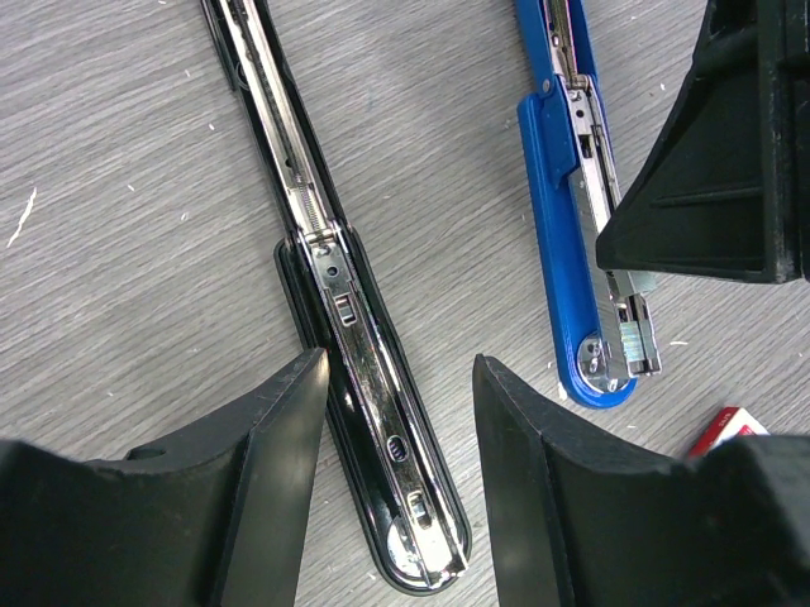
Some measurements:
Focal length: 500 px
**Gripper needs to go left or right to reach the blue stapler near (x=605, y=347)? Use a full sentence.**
In this image, the blue stapler near (x=605, y=347) sits on the gripper's right.

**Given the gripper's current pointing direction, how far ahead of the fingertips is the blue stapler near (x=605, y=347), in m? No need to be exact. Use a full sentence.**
The forward distance from the fingertips along the gripper's pointing direction to the blue stapler near (x=605, y=347) is 0.04 m.

